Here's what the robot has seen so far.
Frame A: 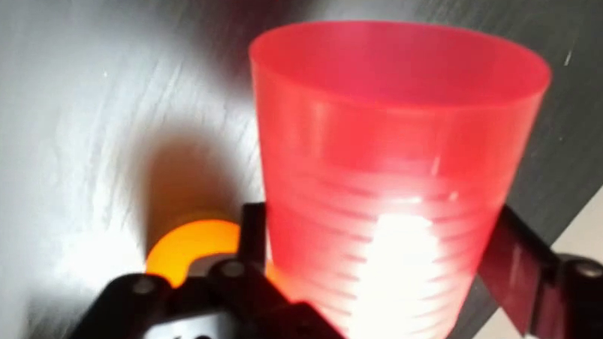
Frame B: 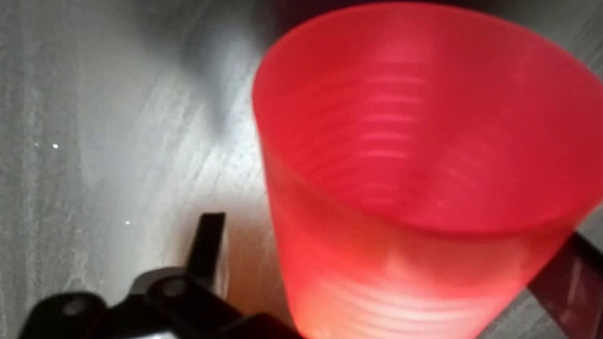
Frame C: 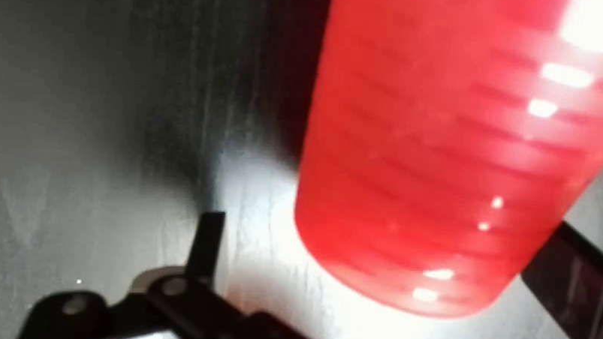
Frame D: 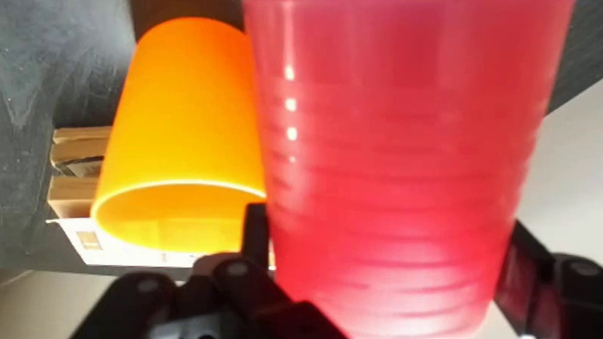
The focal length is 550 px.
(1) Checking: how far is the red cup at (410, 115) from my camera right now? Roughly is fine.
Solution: About 11cm.
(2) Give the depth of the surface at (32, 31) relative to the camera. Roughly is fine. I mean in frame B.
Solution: About 14cm.
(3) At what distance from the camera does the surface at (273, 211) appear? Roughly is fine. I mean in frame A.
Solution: About 15cm.
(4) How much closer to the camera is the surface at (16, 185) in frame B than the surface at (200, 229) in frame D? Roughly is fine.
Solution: 9cm.
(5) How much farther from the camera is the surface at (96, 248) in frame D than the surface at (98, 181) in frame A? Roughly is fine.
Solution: 12cm.
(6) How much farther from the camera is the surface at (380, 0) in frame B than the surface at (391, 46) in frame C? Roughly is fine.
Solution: 4cm.
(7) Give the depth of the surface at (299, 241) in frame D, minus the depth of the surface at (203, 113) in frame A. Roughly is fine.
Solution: -9cm.
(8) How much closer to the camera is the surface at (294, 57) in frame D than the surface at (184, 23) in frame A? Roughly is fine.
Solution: 9cm.
